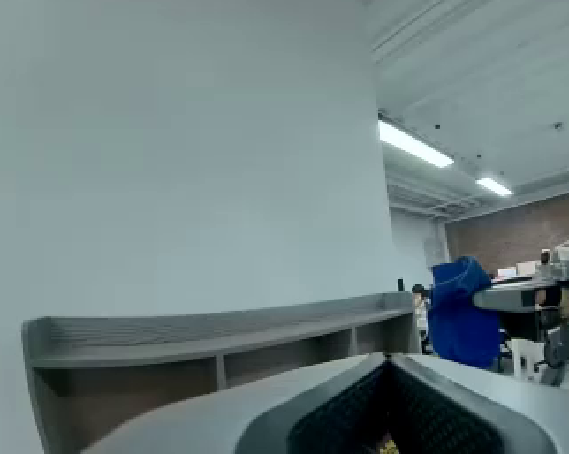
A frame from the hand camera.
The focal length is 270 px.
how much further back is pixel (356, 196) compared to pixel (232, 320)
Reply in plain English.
Depth difference is 29 centimetres.
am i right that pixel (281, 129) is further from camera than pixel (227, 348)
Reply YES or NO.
YES
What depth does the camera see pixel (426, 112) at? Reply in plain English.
Roughly 220 centimetres from the viewpoint.
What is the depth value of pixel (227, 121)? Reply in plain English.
It's 74 centimetres away.
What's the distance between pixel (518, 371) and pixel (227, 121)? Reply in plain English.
It comes to 315 centimetres.
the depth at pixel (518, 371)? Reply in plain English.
176 centimetres from the camera.
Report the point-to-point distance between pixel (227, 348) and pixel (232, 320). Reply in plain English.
15 centimetres or so.
